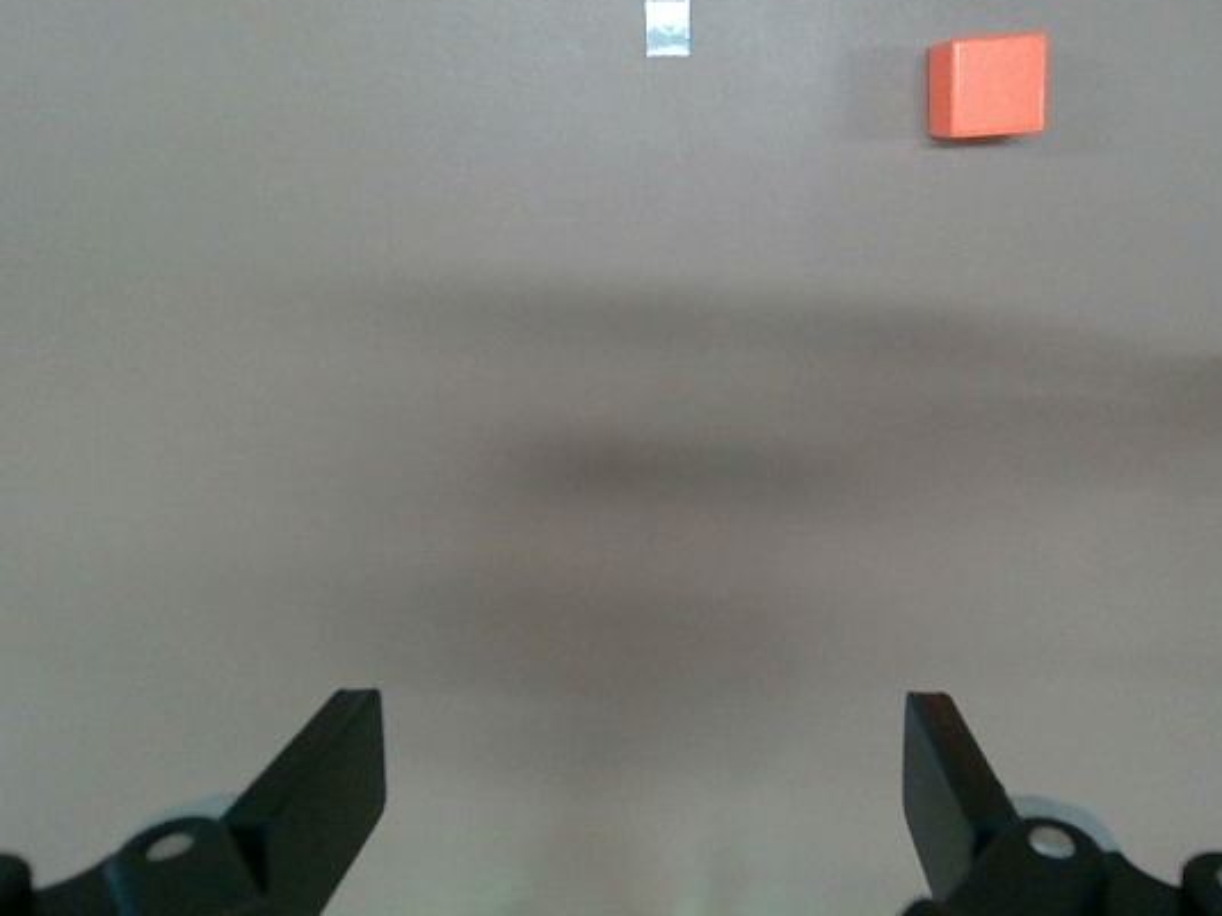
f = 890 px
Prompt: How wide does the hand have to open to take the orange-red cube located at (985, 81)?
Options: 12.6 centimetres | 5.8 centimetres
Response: 5.8 centimetres

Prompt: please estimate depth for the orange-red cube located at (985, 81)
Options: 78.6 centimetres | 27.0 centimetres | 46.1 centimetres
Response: 46.1 centimetres

